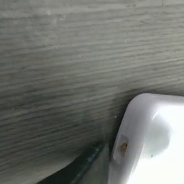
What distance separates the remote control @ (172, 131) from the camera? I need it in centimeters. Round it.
16 cm

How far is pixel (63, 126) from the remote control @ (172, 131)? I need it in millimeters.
59 mm

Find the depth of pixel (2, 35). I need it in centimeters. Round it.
11 cm

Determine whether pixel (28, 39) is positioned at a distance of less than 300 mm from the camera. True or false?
True

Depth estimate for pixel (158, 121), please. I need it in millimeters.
150 mm

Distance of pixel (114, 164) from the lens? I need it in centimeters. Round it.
15 cm

